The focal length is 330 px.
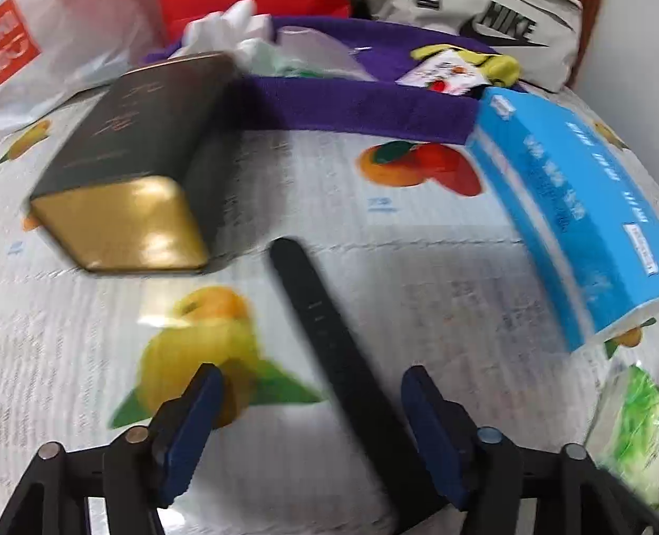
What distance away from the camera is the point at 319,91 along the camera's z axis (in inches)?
7.23

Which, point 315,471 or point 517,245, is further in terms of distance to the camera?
point 517,245

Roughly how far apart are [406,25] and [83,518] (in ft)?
1.55

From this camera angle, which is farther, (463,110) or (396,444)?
(463,110)

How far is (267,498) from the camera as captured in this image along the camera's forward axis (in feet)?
0.30

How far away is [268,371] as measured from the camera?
118 millimetres

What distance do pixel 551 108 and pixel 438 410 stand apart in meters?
0.19

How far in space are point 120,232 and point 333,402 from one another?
0.357ft

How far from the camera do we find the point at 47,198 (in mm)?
89

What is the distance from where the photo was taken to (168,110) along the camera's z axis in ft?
0.37

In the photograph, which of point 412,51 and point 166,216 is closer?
point 166,216

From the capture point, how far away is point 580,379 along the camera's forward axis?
119 millimetres

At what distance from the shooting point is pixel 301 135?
202mm

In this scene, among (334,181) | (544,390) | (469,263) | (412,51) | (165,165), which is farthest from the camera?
(412,51)

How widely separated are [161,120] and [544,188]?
18.1 centimetres

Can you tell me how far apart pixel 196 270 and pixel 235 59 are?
126 millimetres

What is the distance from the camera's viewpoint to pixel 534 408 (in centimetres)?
11.2

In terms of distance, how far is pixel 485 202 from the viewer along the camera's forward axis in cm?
18.2

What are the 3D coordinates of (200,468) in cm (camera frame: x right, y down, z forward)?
(-4.6, 7.2, 9.4)

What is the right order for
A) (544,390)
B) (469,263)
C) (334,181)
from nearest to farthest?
(544,390), (469,263), (334,181)

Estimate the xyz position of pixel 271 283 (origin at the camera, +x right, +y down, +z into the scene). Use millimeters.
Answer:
(-25, 7, 140)

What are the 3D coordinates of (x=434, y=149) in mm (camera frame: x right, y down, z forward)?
(73, -82, 205)

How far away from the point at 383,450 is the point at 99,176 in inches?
5.59
